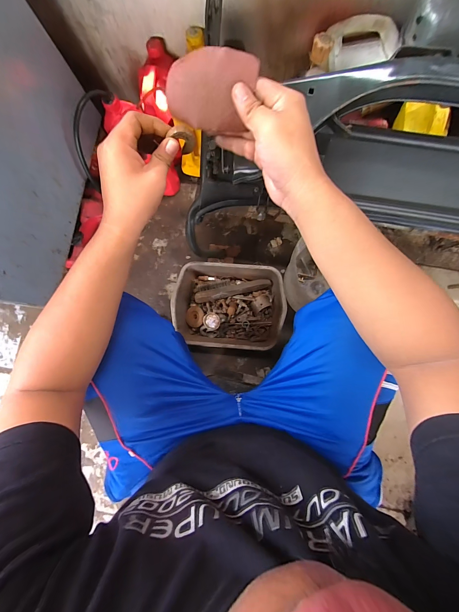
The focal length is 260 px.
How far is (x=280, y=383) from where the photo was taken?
17.51 inches

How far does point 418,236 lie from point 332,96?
68.6 centimetres

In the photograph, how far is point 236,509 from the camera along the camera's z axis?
0.256 m

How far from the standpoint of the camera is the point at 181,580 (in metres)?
0.183

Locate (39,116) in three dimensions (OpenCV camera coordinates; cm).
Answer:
(-45.9, -46.0, 61.8)

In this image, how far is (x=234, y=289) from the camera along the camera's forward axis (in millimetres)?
827

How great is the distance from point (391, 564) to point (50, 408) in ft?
1.204

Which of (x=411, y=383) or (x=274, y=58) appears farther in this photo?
(x=274, y=58)

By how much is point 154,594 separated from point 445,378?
1.024 ft

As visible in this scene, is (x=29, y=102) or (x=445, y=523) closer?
(x=445, y=523)

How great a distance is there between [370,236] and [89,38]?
39.47 inches

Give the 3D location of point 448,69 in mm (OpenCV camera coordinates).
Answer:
(335, -361, 390)

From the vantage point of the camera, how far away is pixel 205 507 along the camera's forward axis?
0.242 meters

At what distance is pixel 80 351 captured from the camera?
336mm

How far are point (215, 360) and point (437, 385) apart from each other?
26.15 inches

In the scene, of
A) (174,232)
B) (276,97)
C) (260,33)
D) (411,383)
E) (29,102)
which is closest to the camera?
(276,97)

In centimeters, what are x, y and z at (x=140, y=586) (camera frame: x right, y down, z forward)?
(-6.2, 19.4, 17.7)

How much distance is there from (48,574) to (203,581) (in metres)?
0.107

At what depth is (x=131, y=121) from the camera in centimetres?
28.9

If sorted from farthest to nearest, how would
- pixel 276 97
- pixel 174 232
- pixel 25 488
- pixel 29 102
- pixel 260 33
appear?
1. pixel 174 232
2. pixel 260 33
3. pixel 29 102
4. pixel 276 97
5. pixel 25 488

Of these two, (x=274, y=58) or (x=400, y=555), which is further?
(x=274, y=58)

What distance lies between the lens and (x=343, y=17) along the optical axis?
1.935 feet

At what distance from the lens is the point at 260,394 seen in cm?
46.1
